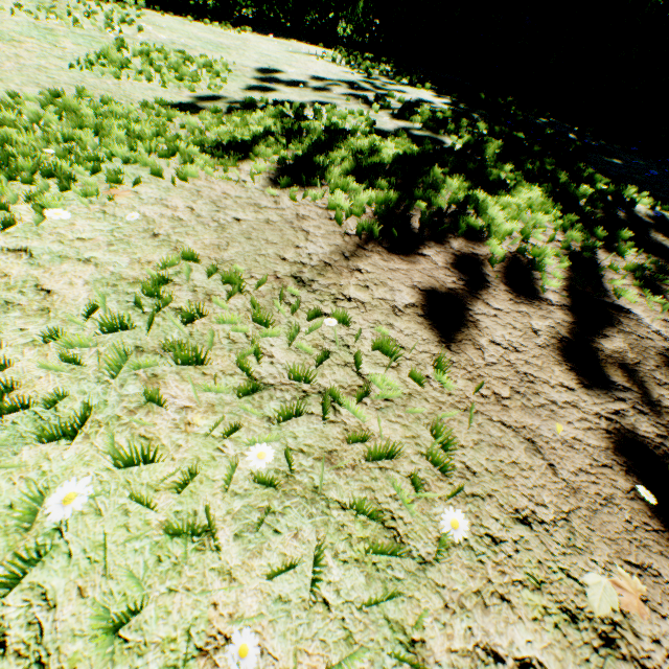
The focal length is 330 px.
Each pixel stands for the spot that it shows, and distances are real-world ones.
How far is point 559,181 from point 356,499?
147 inches

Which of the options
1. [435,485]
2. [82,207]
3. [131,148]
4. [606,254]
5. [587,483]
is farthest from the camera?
[606,254]

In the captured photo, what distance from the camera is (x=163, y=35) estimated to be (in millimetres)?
5141

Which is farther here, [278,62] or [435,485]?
[278,62]

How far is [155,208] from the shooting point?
1899 millimetres

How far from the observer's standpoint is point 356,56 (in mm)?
7754

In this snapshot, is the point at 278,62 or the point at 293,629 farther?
the point at 278,62

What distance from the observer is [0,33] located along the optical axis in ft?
12.5

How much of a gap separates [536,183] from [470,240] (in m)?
1.45

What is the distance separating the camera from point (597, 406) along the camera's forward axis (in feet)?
4.67

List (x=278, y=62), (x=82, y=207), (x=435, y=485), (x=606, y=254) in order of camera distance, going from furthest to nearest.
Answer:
(x=278, y=62), (x=606, y=254), (x=82, y=207), (x=435, y=485)

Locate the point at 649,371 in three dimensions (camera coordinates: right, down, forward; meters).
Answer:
(1.57, 0.18, 1.67)

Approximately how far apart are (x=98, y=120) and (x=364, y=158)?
6.66 feet

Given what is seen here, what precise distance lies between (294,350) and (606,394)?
139cm

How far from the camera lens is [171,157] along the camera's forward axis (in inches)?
95.7

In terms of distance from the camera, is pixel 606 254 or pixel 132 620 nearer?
pixel 132 620

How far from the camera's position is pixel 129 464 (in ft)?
2.91

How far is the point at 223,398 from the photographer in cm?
109

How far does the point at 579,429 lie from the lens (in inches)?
51.3

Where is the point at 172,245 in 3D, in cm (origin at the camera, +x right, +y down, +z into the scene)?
(-81, -45, 168)

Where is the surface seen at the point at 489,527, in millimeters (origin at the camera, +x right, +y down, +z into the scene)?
(436, 542, 939)

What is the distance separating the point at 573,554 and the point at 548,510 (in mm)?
116

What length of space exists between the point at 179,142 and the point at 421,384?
8.20 feet
